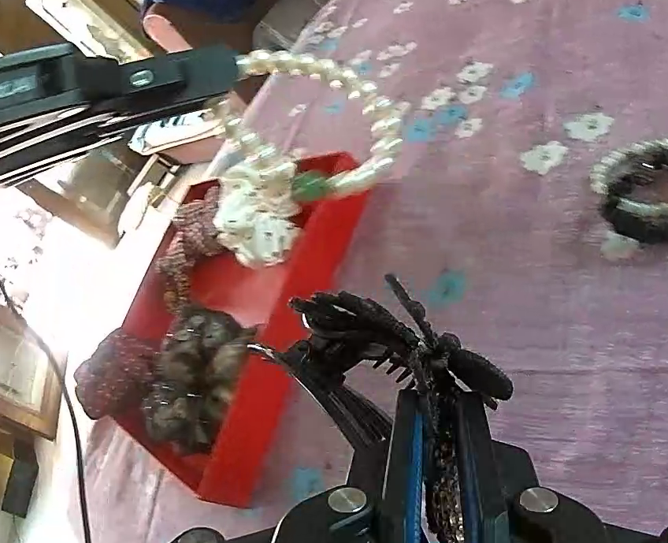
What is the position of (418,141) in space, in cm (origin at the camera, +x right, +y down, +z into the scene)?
(5.7, -9.2, 32.8)

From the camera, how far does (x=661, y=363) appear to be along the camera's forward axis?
156 mm

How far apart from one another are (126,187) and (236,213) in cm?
360.3

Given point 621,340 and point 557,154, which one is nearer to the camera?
point 621,340

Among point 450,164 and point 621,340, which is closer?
point 621,340

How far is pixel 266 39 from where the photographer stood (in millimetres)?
1699

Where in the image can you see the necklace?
(352,94)

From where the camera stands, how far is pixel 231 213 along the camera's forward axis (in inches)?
12.34

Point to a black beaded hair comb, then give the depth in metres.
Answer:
(400, 341), 0.133 metres

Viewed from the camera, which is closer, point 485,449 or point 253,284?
point 485,449

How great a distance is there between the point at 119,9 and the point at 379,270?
3.904 meters

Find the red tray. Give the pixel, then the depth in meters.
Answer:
(251, 444), 0.269 meters

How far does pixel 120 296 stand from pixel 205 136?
1180mm

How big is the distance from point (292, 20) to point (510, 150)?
165.1cm

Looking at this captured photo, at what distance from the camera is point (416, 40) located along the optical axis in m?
0.414

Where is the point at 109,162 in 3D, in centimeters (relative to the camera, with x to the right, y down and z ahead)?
(-175.8, -81.4, 337.8)

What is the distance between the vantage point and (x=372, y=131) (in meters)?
0.375

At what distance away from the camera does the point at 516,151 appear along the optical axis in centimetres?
26.3

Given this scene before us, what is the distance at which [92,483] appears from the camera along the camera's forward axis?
40.4 cm

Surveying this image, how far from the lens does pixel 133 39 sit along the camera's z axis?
327.6cm
